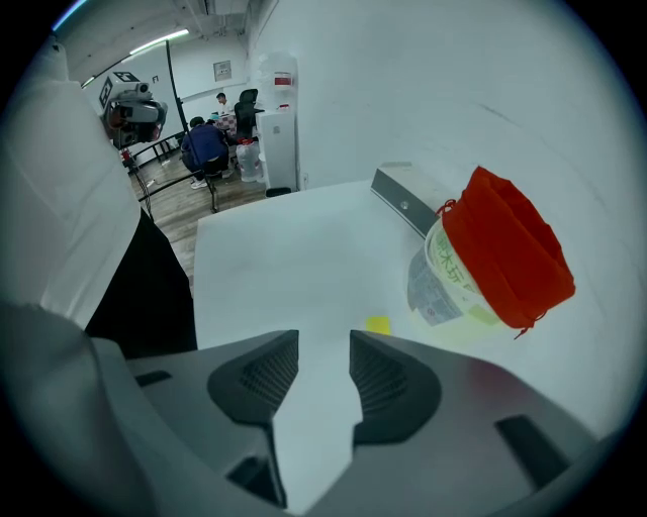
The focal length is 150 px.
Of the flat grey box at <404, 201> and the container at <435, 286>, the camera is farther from the flat grey box.
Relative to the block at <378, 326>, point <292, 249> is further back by 2.9 inches.
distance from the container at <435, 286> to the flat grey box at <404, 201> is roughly 8.9 inches
